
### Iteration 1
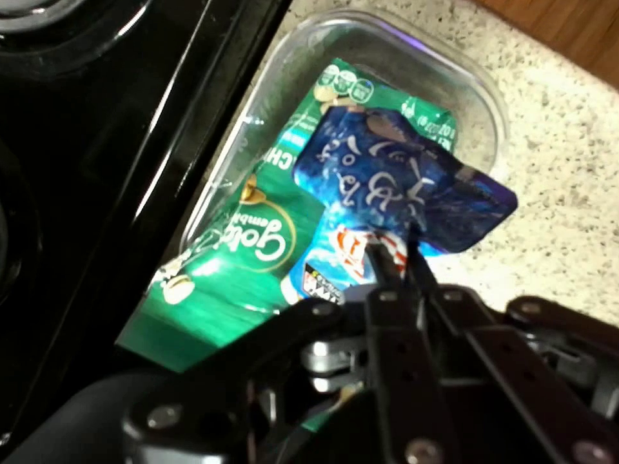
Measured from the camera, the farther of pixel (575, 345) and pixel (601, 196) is pixel (601, 196).
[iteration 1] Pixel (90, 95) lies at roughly 29.4 cm from the camera.

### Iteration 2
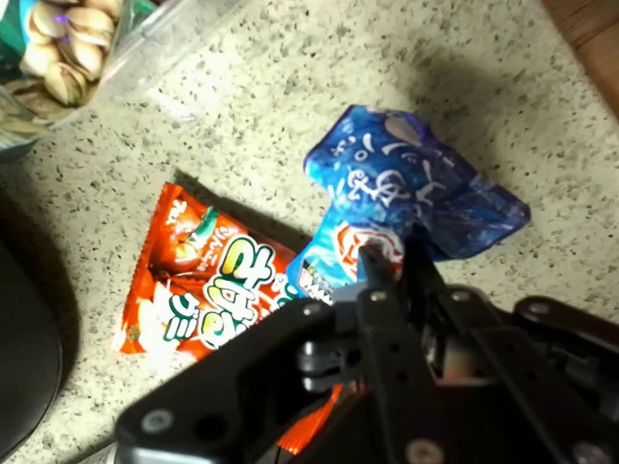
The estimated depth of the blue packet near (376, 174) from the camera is 16.3 cm.
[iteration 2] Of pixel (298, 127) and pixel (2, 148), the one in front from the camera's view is pixel (2, 148).
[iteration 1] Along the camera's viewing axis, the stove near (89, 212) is 31.5 cm out.
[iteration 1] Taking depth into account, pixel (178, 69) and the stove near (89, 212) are 11.4 cm apart.
